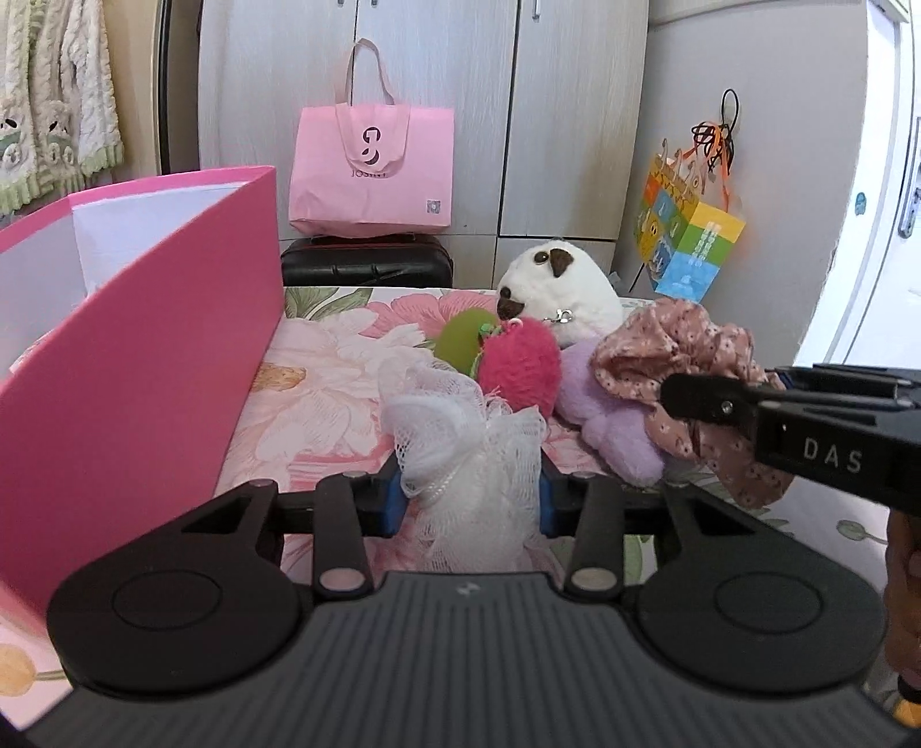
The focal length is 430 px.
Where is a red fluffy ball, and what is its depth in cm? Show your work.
Location: (519, 365)
Endpoints: (481, 356), (560, 372)
Size in pixels = sqrt((560 - 481)^2 + (372 - 356)^2) = 81 px
Real size ≈ 3.7 cm
Distance from the camera = focal length * real size / size in pixels = 430 * 3.7 / 81 = 19.6 cm
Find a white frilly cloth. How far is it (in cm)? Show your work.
Location: (468, 455)
Endpoints: (400, 468), (540, 465)
Size in pixels = sqrt((540 - 400)^2 + (468 - 465)^2) = 140 px
Real size ≈ 4.3 cm
Distance from the camera = focal length * real size / size in pixels = 430 * 4.3 / 140 = 13.2 cm
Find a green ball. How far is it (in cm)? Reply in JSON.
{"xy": [459, 341], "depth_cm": 23.7}
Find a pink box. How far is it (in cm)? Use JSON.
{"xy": [145, 289], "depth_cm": 10.9}
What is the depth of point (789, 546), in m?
0.06
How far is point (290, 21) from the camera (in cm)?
63.1
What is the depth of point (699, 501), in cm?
8.3
